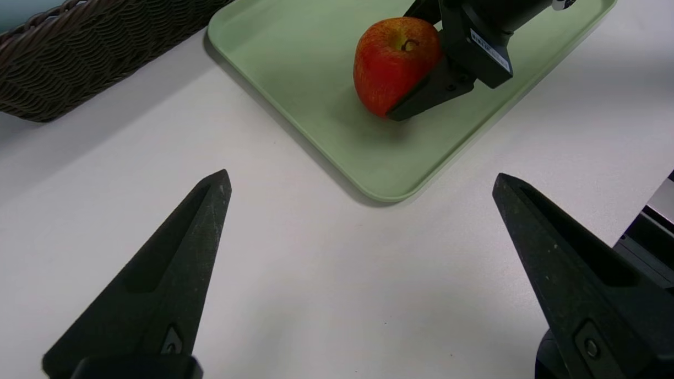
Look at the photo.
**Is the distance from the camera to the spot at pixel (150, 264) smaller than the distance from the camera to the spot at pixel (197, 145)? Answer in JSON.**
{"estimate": true}

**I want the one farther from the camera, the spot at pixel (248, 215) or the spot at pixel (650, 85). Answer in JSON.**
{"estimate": "spot at pixel (650, 85)"}

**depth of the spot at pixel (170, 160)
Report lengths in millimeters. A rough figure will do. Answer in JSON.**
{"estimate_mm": 308}

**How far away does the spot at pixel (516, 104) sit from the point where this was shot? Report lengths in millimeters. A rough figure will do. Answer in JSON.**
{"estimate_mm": 342}

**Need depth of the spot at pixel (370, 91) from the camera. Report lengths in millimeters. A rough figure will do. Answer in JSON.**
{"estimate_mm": 289}

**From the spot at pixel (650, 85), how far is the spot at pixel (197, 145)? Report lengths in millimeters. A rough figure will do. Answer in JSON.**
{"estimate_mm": 446}

